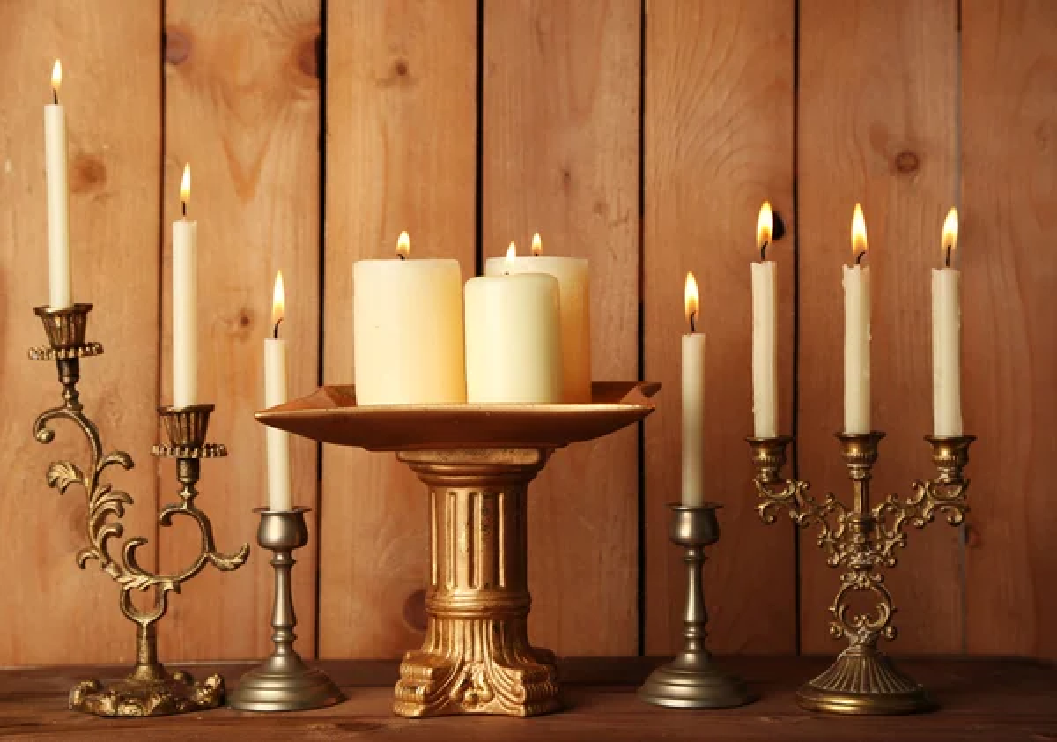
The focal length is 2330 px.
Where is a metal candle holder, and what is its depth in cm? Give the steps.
Position in the image: (108, 526)
Endpoints: (83, 304), (171, 712)
Size in the image = sqrt((171 - 83)**2 + (712 - 304)**2) = 417 px
Physical size ~ 31.9 cm
Distance = focal length * physical size / size in the image = 2330 * 31.9 / 417 = 178.2 cm
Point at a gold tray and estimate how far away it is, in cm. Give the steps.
Position in the image: (462, 420)
Endpoints: (265, 423), (652, 409)
Size in the image = sqrt((652 - 265)**2 + (423 - 409)**2) = 387 px
Physical size ~ 28.2 cm
Distance = focal length * physical size / size in the image = 2330 * 28.2 / 387 = 169.8 cm
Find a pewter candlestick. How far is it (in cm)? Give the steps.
Position in the image: (694, 656)
Endpoints: (693, 506), (694, 707)
Size in the image = sqrt((694 - 693)**2 + (707 - 506)**2) = 201 px
Physical size ~ 15.5 cm
Distance = focal length * physical size / size in the image = 2330 * 15.5 / 201 = 179.7 cm
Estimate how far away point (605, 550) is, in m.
2.012
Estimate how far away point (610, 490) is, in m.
2.012
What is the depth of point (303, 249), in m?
2.010
